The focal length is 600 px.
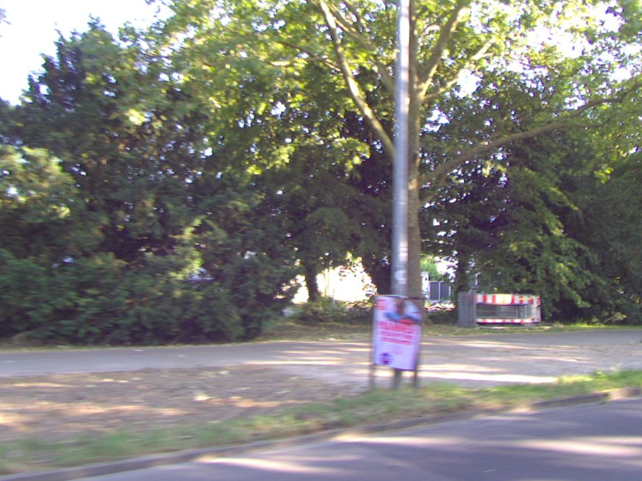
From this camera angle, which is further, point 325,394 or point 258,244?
point 258,244

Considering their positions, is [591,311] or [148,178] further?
[591,311]

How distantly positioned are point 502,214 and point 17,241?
18.5 m

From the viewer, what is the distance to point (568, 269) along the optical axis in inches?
951

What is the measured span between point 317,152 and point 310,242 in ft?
11.8

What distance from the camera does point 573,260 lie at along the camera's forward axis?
25129 millimetres

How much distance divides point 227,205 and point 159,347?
3.57 meters

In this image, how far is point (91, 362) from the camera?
11044 millimetres

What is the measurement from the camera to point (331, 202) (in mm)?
20346

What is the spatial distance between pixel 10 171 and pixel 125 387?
5678mm

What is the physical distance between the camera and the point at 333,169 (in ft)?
75.8

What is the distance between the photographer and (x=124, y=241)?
634 inches

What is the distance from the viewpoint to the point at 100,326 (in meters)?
12.8

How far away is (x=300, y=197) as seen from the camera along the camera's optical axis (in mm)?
19713

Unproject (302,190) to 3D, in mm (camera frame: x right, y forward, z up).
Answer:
(-735, 22146, 1751)

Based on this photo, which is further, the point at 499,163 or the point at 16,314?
the point at 499,163

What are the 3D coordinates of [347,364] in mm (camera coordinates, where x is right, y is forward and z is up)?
(499, 11719, -2330)

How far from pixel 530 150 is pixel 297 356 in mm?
18209

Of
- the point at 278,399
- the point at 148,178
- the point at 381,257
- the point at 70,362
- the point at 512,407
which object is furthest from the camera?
the point at 381,257

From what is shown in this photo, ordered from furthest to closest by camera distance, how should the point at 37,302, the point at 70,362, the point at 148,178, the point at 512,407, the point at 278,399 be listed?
the point at 148,178 > the point at 37,302 > the point at 70,362 > the point at 278,399 > the point at 512,407

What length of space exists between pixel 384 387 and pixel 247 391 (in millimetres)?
2081

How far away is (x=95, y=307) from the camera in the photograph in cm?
1267

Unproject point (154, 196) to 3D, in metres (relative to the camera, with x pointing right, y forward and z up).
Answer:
(-3.96, 14.03, 1.01)
